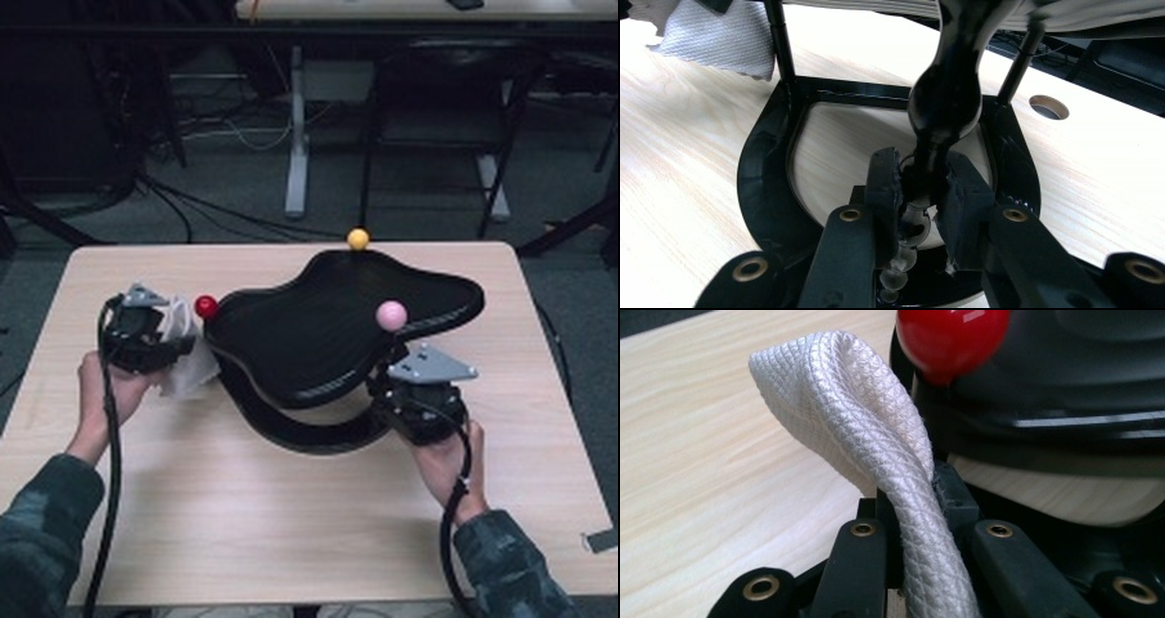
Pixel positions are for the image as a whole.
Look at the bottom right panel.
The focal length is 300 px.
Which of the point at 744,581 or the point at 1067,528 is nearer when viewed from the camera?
the point at 744,581

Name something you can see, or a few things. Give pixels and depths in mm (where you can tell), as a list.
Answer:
- white textured cloth (872, 433): 78 mm
- red ball (950, 329)

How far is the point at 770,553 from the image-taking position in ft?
0.610

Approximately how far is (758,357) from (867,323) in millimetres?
234

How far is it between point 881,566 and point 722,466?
0.196 m

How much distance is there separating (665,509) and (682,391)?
0.353ft

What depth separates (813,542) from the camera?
191mm

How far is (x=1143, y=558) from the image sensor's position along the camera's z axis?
18.9 cm

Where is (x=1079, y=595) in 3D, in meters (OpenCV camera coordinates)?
(0.033, 0.023, 0.052)

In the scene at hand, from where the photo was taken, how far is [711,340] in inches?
10.99

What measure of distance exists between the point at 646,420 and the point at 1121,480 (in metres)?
0.370

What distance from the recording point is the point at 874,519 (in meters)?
0.080

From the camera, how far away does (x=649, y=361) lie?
26.1cm

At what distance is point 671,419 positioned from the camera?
232mm

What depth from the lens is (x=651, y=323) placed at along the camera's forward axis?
1197mm

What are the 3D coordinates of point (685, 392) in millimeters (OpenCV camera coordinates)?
(-173, -60, 246)

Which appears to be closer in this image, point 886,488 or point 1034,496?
point 886,488

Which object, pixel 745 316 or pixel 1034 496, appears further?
pixel 745 316
